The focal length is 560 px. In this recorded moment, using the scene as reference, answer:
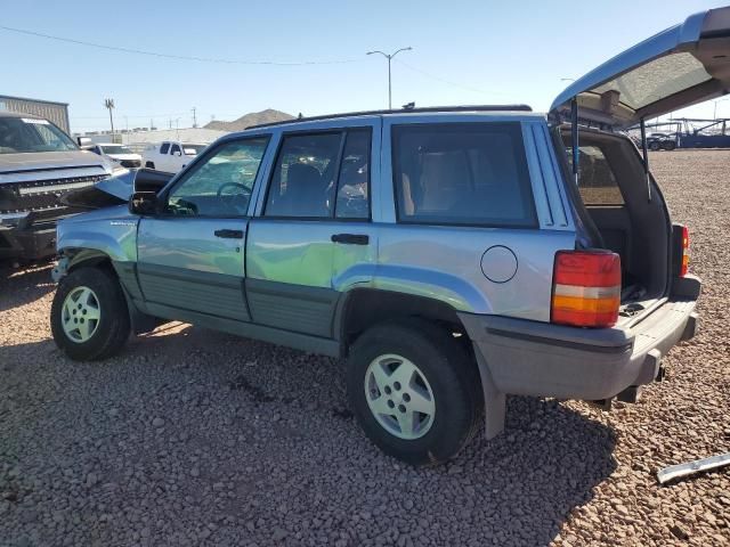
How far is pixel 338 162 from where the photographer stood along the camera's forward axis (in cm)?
336

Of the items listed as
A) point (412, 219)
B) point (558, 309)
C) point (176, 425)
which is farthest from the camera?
point (176, 425)

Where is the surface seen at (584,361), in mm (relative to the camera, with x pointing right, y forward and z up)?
(972, 2484, -391)

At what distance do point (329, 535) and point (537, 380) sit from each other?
1.21 meters

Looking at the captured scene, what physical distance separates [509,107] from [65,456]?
10.2 ft

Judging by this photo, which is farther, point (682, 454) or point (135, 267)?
point (135, 267)

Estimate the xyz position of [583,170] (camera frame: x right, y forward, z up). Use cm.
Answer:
(140, 361, 66)

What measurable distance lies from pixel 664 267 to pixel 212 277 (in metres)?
2.94

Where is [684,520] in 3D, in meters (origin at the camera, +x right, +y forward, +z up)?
(1.49, 2.61, -1.15)

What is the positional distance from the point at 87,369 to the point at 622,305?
12.8 feet

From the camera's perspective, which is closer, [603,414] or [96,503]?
[96,503]

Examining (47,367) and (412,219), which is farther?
(47,367)

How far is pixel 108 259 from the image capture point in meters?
4.61

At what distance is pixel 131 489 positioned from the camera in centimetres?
290

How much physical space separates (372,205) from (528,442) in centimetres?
166

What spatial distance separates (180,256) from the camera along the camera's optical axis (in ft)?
13.2

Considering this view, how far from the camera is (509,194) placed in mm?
2721

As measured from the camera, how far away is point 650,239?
12.0 ft

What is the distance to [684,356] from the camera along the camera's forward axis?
434 centimetres

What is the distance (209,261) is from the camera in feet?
12.7

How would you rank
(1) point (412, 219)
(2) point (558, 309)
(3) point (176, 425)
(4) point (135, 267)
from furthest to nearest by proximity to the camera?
1. (4) point (135, 267)
2. (3) point (176, 425)
3. (1) point (412, 219)
4. (2) point (558, 309)

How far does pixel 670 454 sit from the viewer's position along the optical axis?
3119 millimetres

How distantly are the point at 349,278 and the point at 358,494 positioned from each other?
3.72ft
